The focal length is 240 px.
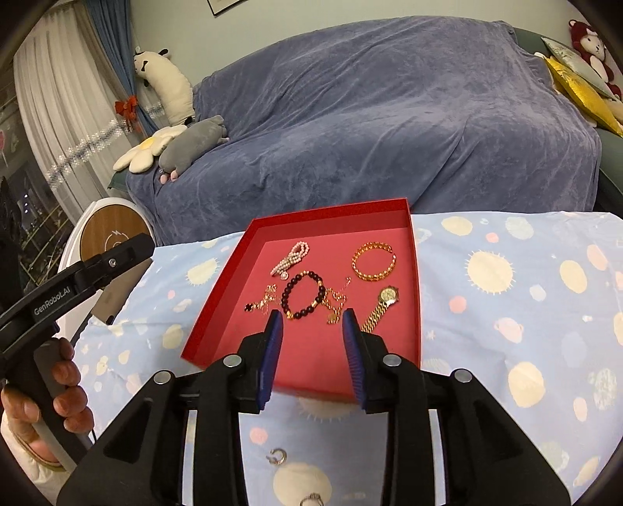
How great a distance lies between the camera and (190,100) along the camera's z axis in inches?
52.08

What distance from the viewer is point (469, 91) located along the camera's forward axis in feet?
2.171

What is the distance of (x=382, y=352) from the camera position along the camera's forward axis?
8.5 cm

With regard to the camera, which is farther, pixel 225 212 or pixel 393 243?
pixel 225 212

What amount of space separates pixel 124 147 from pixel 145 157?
437 mm

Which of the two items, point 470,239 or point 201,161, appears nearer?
point 470,239

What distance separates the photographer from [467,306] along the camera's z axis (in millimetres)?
210

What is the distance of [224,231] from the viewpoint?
1008 millimetres

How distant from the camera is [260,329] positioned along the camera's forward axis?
0.280 m

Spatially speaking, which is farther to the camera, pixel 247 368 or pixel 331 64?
pixel 331 64

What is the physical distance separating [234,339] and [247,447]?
13.9 cm

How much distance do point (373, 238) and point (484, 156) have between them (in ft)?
1.865

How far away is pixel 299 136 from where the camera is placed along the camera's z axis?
0.820m

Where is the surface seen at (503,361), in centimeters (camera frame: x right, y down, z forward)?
(17.8, 10.0, 15.1)

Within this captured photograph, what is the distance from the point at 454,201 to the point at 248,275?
2.127 feet

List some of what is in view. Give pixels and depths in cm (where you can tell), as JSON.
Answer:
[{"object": "beaded bracelet", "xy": [302, 296]}, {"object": "red tray", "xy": [218, 308], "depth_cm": 29.1}]

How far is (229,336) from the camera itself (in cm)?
28.5

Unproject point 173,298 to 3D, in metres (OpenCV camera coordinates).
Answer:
(-0.249, 0.083, 0.376)
